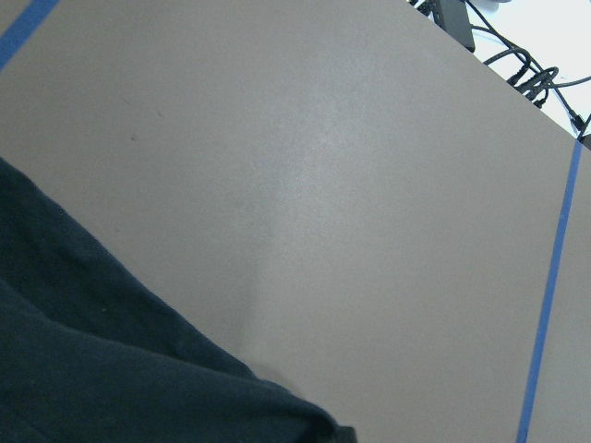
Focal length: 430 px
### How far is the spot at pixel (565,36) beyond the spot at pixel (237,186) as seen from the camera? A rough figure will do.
~14 inches

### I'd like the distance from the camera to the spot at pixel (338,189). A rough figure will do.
~11 inches

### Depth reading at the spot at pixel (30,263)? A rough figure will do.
~8 inches

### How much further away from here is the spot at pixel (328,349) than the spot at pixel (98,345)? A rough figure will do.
~2 inches

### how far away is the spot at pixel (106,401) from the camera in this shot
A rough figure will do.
~8 inches

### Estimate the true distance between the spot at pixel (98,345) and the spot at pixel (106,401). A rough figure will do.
~1 inch

